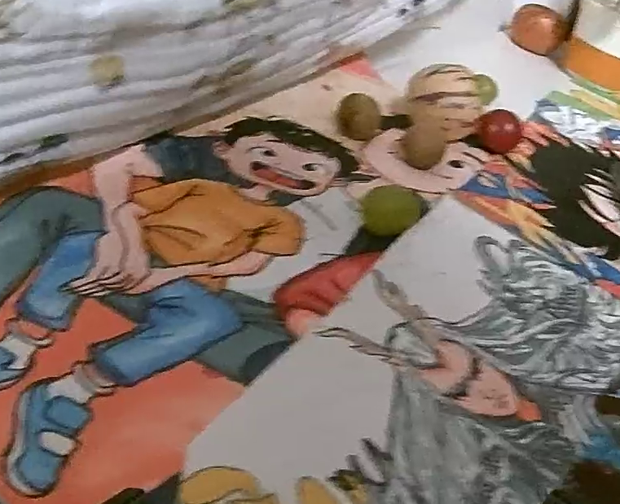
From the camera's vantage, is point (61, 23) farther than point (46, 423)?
Yes

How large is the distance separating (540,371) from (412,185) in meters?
0.139

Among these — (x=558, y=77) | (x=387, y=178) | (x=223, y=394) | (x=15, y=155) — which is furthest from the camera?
(x=558, y=77)

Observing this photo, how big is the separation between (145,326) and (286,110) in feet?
0.642

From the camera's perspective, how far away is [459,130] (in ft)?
1.198

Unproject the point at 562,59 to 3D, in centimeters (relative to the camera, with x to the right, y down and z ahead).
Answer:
(27.5, -22.4, 61.2)

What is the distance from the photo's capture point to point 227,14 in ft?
0.876

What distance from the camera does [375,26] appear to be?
15.83 inches

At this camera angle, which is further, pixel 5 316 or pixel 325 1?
pixel 325 1

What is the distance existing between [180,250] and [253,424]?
0.304 ft

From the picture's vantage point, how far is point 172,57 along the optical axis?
0.837ft

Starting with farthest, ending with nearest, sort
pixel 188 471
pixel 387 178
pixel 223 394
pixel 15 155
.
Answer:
pixel 387 178 > pixel 15 155 > pixel 223 394 > pixel 188 471

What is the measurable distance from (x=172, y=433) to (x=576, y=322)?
0.588ft

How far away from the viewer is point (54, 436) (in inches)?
6.39

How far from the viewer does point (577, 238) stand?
313mm

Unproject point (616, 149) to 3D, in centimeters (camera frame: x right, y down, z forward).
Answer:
(24.7, -9.2, 44.7)

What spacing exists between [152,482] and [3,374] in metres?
0.065

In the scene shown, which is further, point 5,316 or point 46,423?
point 5,316

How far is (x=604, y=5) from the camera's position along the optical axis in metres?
0.544

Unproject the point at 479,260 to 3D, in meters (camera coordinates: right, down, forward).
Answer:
(0.076, 0.003, 0.266)

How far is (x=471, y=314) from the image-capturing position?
0.779 feet

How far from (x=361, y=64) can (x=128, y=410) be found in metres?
0.327

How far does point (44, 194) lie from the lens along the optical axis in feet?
0.823
